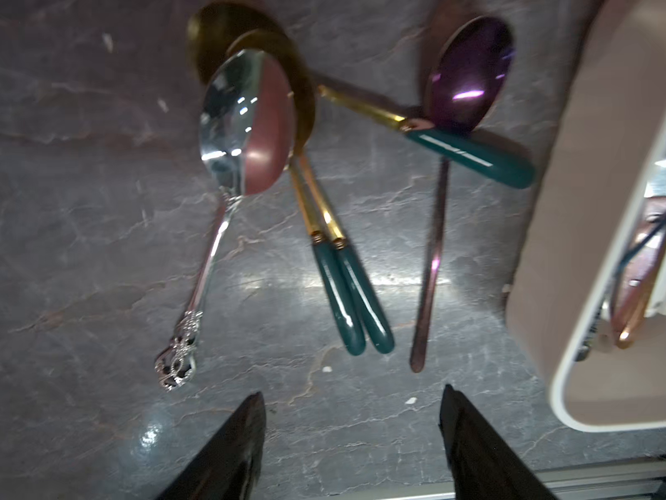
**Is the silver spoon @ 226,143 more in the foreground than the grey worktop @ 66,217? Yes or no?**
yes

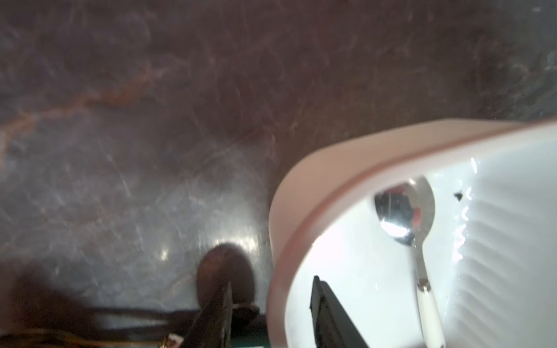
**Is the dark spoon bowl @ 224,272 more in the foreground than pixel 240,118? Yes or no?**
no

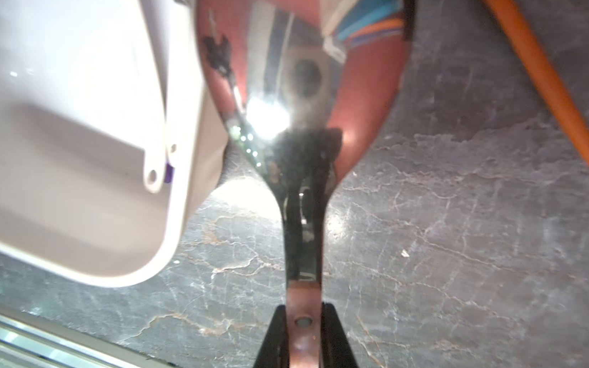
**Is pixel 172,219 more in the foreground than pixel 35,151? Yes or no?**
yes

